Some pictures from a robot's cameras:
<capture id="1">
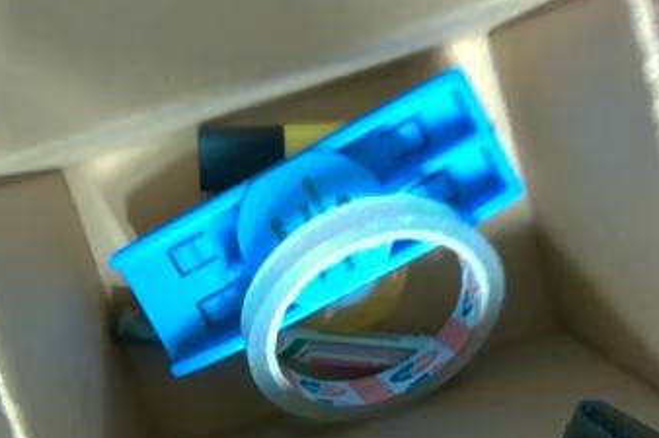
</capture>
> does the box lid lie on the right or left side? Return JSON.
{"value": "left"}
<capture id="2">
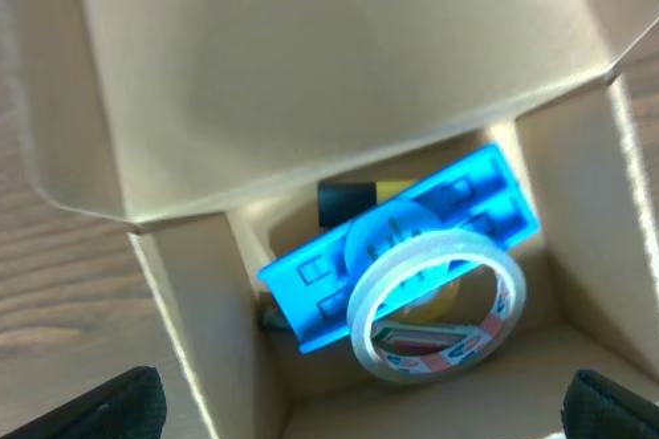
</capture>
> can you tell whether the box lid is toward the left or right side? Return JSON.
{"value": "left"}
